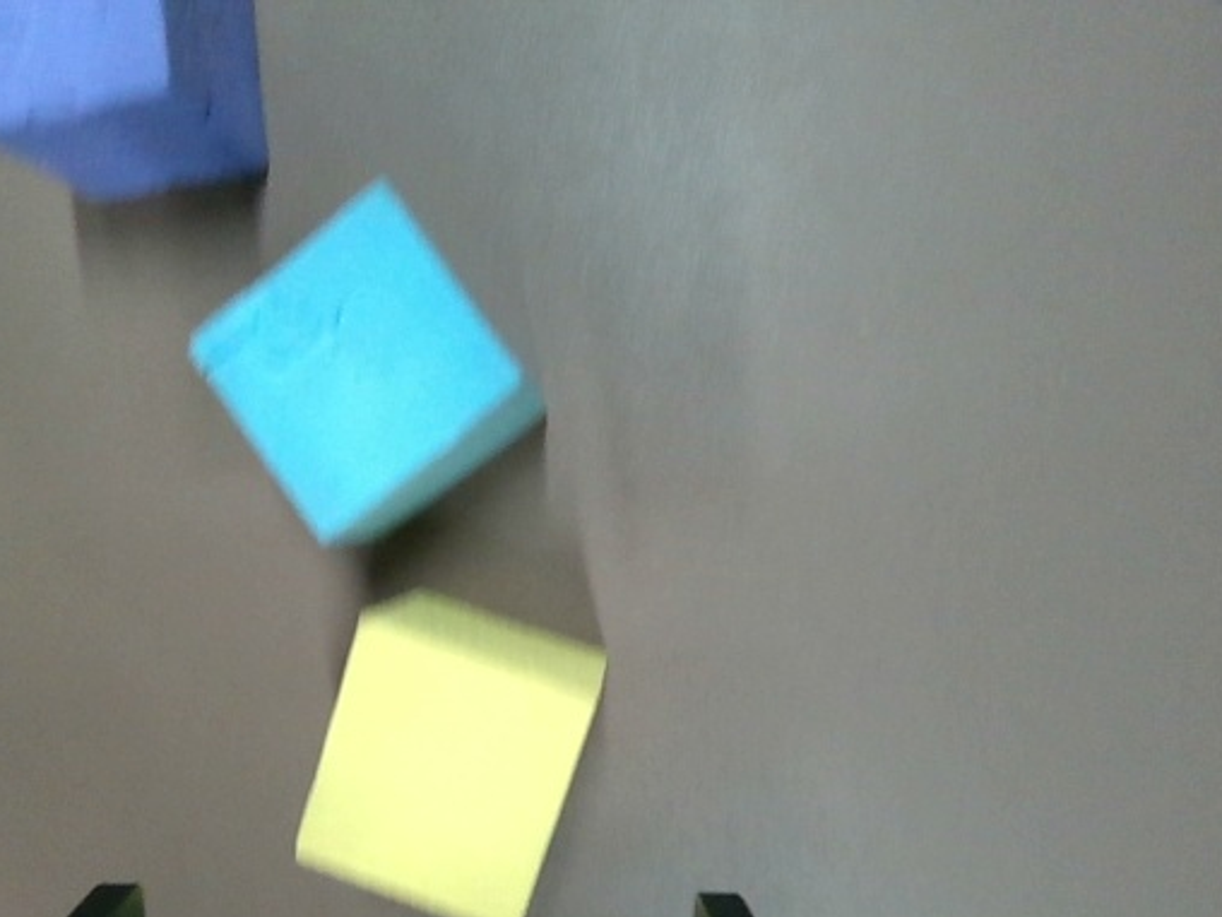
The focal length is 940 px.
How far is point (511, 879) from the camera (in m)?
0.23
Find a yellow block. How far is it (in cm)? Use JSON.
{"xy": [463, 711], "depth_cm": 22.3}
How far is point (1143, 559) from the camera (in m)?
0.25
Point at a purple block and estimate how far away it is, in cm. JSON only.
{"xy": [131, 97], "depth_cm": 22.4}
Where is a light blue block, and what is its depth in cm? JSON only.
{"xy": [357, 362], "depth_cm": 22.0}
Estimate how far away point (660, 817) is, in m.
0.28
